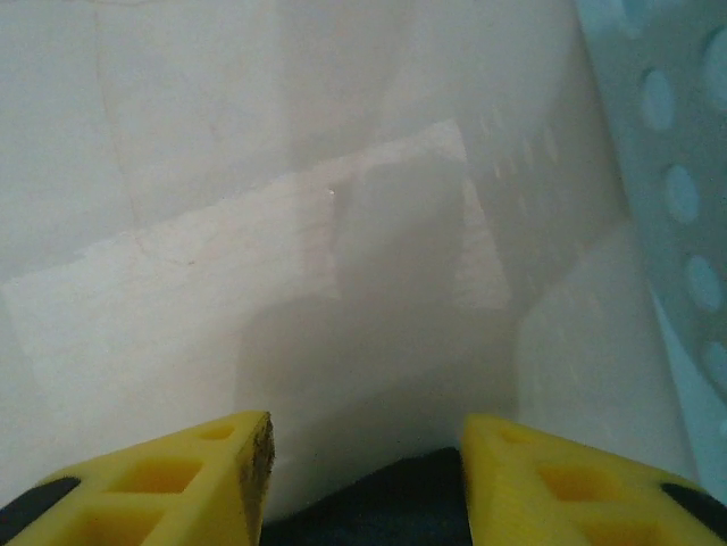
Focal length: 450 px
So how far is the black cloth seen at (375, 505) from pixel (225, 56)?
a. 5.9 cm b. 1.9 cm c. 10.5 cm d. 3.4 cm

c.

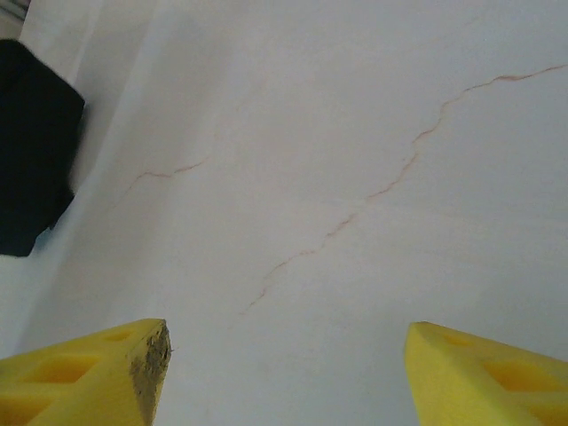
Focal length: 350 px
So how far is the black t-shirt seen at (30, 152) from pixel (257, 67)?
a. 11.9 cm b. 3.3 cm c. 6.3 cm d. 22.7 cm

d.

